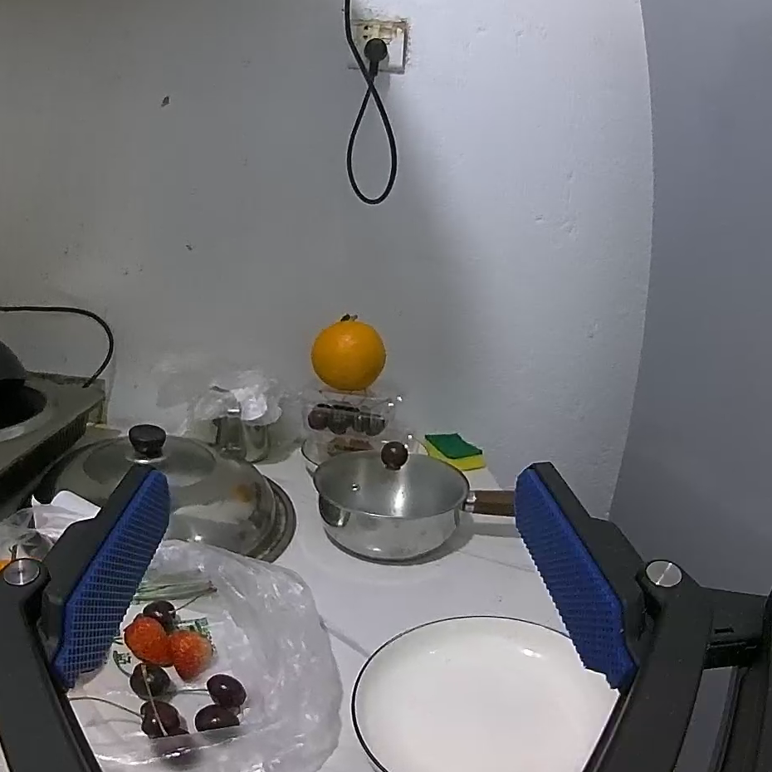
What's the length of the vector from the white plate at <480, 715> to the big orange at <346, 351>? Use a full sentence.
In the real scene, the white plate at <480, 715> and the big orange at <346, 351> are separated by 43.8 centimeters, point to point.
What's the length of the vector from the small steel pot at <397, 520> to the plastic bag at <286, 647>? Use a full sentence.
In the real scene, the small steel pot at <397, 520> and the plastic bag at <286, 647> are separated by 19.1 centimeters, point to point.
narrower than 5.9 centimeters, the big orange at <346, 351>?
no
